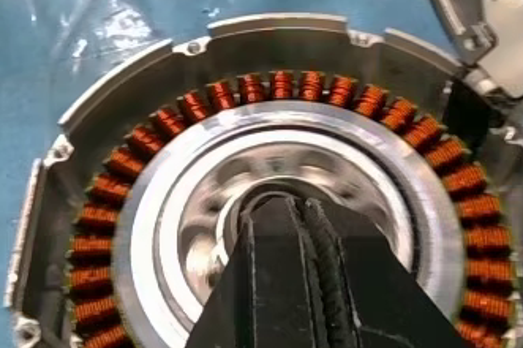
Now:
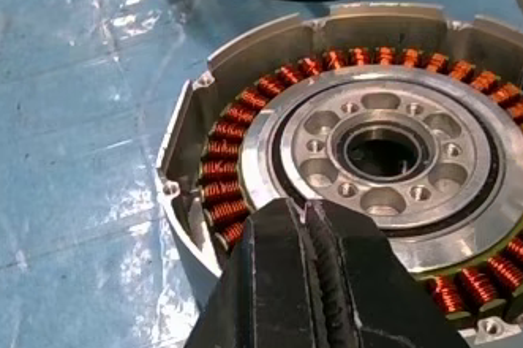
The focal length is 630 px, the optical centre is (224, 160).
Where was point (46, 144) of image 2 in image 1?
out of view
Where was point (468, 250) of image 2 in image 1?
hidden
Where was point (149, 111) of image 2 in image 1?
[56, 72]
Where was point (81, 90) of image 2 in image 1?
out of view
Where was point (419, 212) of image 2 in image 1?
hidden
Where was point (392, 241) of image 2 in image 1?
hidden
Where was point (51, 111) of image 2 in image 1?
out of view
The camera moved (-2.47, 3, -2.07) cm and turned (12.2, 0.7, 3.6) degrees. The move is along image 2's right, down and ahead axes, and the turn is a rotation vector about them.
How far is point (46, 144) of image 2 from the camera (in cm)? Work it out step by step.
In image 1: out of view, so can't triangulate
Estimated depth ≈ 18.5 cm
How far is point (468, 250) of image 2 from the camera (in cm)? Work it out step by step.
In image 1: hidden, so can't triangulate
Estimated depth ≈ 11.1 cm
